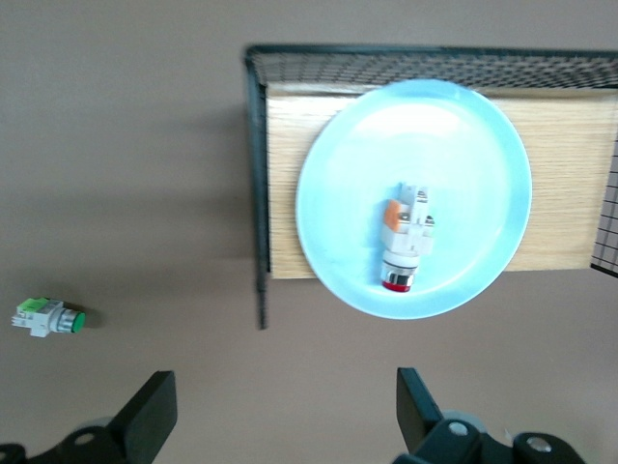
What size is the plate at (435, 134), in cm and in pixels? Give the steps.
True span ≈ 18.1 cm
Edge pixels: (413, 80), (413, 318)
Span in pixels = 318 − 80 = 238 px
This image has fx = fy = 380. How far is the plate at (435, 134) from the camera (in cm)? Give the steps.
Depth = focal length × true span / span in pixels = 380 × 18.1 / 238 = 28.9 cm
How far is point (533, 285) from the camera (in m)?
0.521
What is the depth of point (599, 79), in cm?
27.2
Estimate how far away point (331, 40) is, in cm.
41.5
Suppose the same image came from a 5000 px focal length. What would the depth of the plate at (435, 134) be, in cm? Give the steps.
Depth = focal length × true span / span in pixels = 5000 × 18.1 / 238 = 380.3 cm
